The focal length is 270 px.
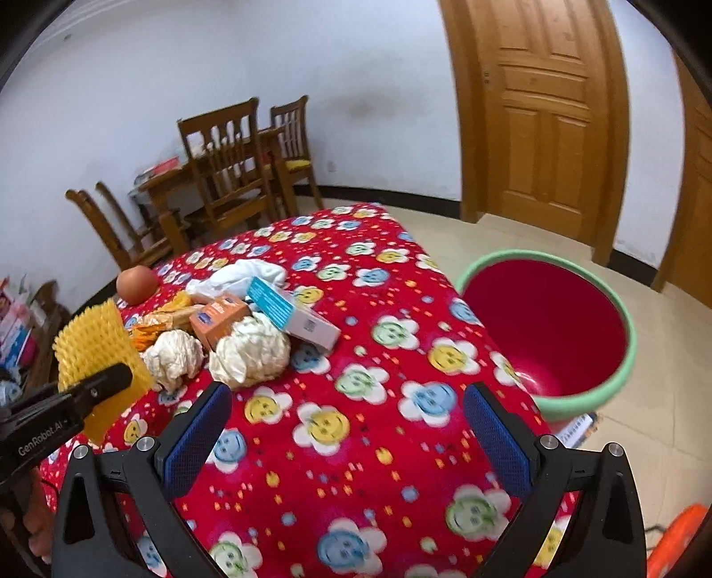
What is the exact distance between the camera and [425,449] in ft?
0.484

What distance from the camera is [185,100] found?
1.587m

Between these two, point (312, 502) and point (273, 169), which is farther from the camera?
point (273, 169)

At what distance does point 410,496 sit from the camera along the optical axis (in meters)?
0.127

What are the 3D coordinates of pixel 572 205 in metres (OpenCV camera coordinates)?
(1.321, -0.592, 1.158)

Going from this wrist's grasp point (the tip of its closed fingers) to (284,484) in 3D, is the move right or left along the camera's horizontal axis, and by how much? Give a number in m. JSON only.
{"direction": "left", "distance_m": 0.042}

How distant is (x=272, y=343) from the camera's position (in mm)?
189

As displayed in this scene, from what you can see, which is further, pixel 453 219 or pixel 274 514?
pixel 453 219

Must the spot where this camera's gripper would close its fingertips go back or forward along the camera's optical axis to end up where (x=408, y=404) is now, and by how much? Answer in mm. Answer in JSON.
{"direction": "forward", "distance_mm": 44}

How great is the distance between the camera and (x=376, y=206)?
467mm

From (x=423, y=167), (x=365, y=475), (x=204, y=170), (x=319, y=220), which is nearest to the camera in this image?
(x=365, y=475)

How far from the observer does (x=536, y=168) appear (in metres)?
1.213

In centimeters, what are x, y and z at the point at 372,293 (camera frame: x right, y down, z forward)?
(2.2, -1.1, 27.1)

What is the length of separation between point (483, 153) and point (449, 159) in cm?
23.0

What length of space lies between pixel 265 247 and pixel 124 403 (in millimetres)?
318

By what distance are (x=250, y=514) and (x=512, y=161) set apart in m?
1.863

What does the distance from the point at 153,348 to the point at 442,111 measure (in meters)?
1.678

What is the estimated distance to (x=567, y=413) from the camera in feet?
0.555

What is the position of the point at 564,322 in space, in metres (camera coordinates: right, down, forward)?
(0.330, 0.028, 0.329)

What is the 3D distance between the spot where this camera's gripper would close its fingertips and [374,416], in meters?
0.059

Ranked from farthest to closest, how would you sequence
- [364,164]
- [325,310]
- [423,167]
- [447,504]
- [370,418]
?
[364,164] > [423,167] > [325,310] > [370,418] > [447,504]

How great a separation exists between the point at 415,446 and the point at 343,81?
2077 mm

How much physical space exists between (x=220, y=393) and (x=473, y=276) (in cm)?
31.9

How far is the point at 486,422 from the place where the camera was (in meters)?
0.082

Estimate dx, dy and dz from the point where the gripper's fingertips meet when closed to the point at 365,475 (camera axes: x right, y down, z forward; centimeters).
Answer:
(0.8, 6.6, 1.3)

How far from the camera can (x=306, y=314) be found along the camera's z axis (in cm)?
19.5

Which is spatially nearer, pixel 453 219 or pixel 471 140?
pixel 471 140
